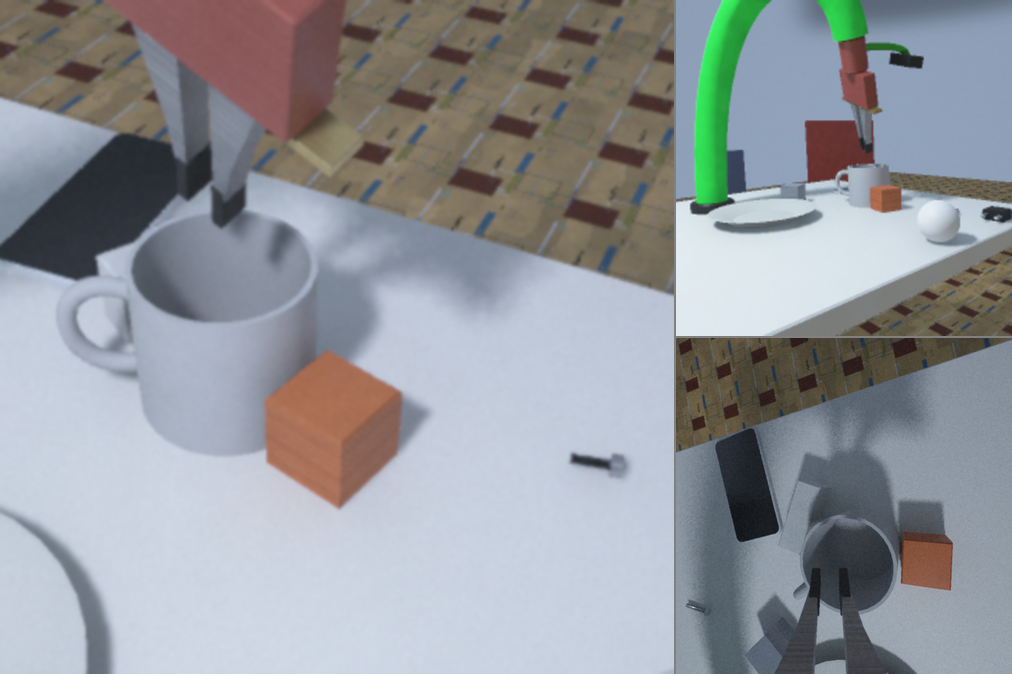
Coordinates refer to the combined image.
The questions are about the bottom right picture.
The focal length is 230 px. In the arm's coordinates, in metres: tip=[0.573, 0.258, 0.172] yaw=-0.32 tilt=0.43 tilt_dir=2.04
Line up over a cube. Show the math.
Cube: pixel (927, 560)
Where the gripper would land: (858, 544)
Offset right in the image ≈ 0.073 m
Offset up in the image ≈ -0.002 m
Image right, in the arm's axes = (cos(yaw), sin(yaw)) = (cos(-0.32), sin(-0.32)) = (0.949, -0.315)
Image up, in the arm's axes = (-sin(yaw), cos(yaw)) = (0.315, 0.949)
Move = offset right × image right + offset up × image up = 0.073 × (0.949, -0.315) + (-0.002) × (0.315, 0.949) = (0.069, -0.025) m
Goal = tip + move = (0.573, 0.258) + (0.069, -0.025) = (0.642, 0.233) m
Length of the move = √(0.069² + (-0.025)²) = 0.073 m
Already lined up (within 0.02 m)? 0.073 ≥ 0.02, so no
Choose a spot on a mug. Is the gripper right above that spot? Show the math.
Mug: pixel (852, 554)
Where the gripper would land: (858, 544)
Offset right in the image ≈ -0.007 m
Offset up in the image ≈ -0.013 m
Image right, in the arm's axes = (cos(yaw), sin(yaw)) = (cos(-0.32), sin(-0.32)) = (0.949, -0.315)
Image up, in the arm's axes = (-sin(yaw), cos(yaw)) = (0.315, 0.949)
Move = offset right × image right + offset up × image up = -0.007 × (0.949, -0.315) + (-0.013) × (0.315, 0.949) = (-0.011, -0.010) m
Goal = tip + move = (0.573, 0.258) + (-0.011, -0.010) = (0.562, 0.248) m
Length of the move = √((-0.011)² + (-0.010)²) = 0.015 m
Lined up (within 0.02 m)? 0.015 < 0.02, so yes
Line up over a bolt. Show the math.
Bolt: pixel (699, 609)
Where the gripper would land: (858, 544)
Offset right in the image ≈ -0.243 m
Offset up in the image ≈ -0.111 m
Image right, in the arm's axes = (cos(yaw), sin(yaw)) = (cos(-0.32), sin(-0.32)) = (0.949, -0.315)
Image up, in the arm's axes = (-sin(yaw), cos(yaw)) = (0.315, 0.949)
Move = offset right × image right + offset up × image up = -0.243 × (0.949, -0.315) + (-0.111) × (0.315, 0.949) = (-0.266, -0.029) m
Goal = tip + move = (0.573, 0.258) + (-0.266, -0.029) = (0.307, 0.229) m
Length of the move = √((-0.266)² + (-0.029)²) = 0.268 m
Already lined up (within 0.02 m)? 0.268 ≥ 0.02, so no
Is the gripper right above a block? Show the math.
Block: pixel (803, 513)
Where the gripper would land: (858, 544)
Offset right in the image ≈ -0.054 m
Offset up in the image ≈ 0.040 m
Image right, in the arm's axes = (cos(yaw), sin(yaw)) = (cos(-0.32), sin(-0.32)) = (0.949, -0.315)
Image up, in the arm's axes = (-sin(yaw), cos(yaw)) = (0.315, 0.949)
Move = offset right × image right + offset up × image up = -0.054 × (0.949, -0.315) + 0.040 × (0.315, 0.949) = (-0.039, 0.055) m
Goal = tip + move = (0.573, 0.258) + (-0.039, 0.055) = (0.534, 0.313) m
Length of the move = √((-0.039)² + 0.055²) = 0.067 m
Lined up (within 0.02 m)? 0.067 ≥ 0.02, so no
